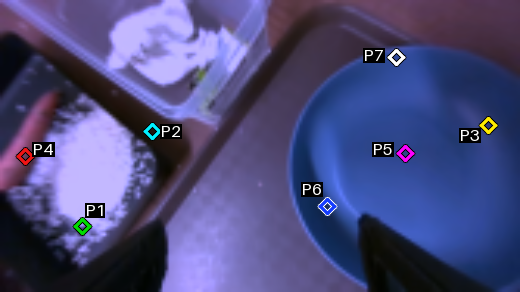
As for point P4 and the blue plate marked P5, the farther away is point P4.
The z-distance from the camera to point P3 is 23 centimetres.
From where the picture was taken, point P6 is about 25 centimetres away.
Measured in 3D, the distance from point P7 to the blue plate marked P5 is 9 centimetres.
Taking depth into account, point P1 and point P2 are 13 centimetres apart.
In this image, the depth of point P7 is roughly 22 centimetres.
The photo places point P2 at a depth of 30 centimetres.
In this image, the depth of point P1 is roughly 30 centimetres.
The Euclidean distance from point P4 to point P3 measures 48 centimetres.
